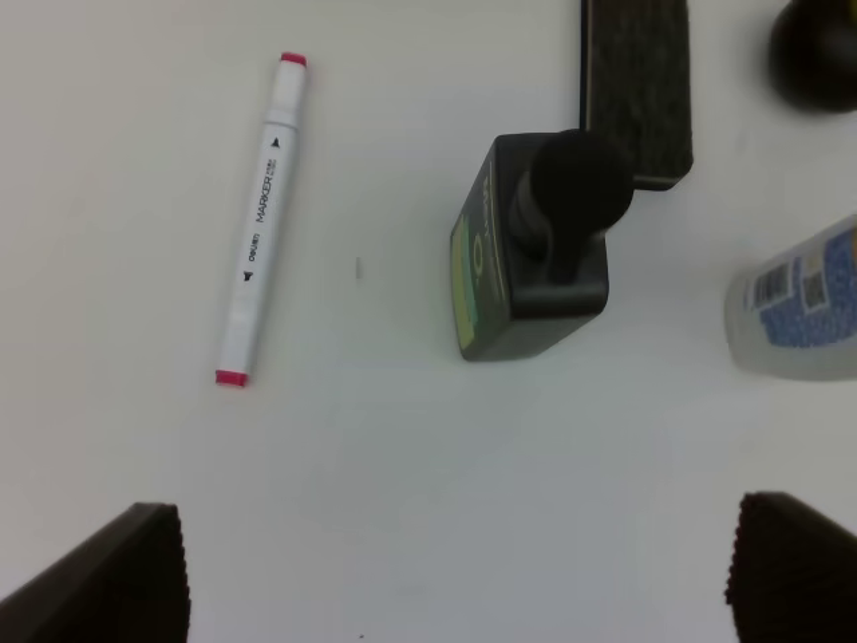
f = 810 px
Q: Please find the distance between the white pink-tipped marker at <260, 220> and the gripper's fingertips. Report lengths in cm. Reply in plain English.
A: Straight-line range from the fingertips to the white pink-tipped marker at <260, 220>: 25.3 centimeters.
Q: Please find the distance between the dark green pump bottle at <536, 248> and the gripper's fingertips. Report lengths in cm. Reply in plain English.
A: Straight-line range from the fingertips to the dark green pump bottle at <536, 248>: 14.5 centimeters.
